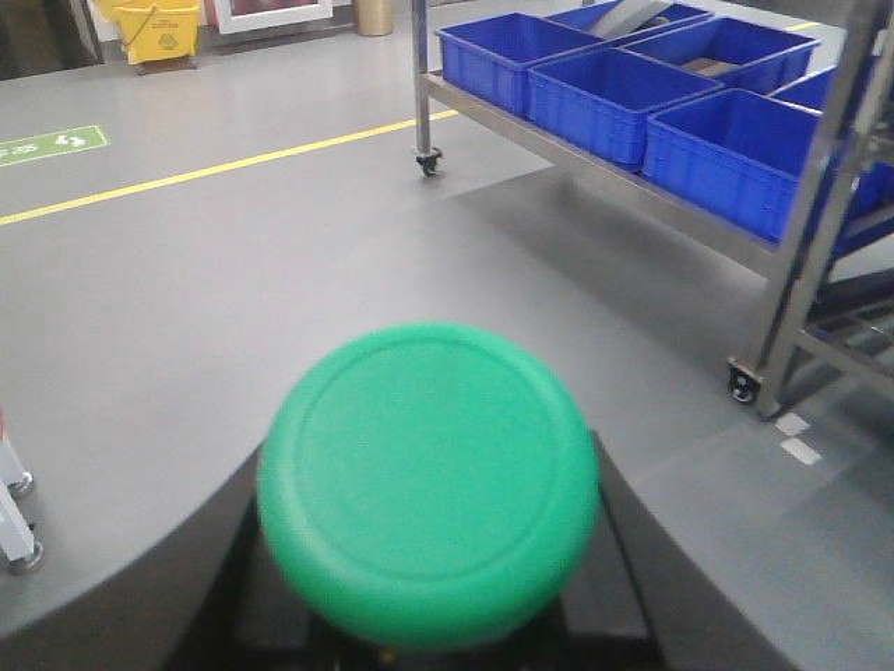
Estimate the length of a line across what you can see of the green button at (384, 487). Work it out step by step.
Physical span ≈ 3.8 cm
Edges: (257, 487), (597, 487)
Apparent span = 597 − 257 = 340 px
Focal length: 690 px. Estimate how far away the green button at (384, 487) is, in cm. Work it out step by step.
Depth = focal length × physical span ÷ apparent span = 690 × 3.8 ÷ 340 = 7.7 cm
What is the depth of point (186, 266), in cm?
209.3
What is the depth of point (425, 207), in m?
2.38
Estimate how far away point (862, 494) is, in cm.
137.7
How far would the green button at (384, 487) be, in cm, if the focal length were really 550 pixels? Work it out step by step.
Depth = focal length × physical span ÷ apparent span = 550 × 3.8 ÷ 340 = 6.1 cm
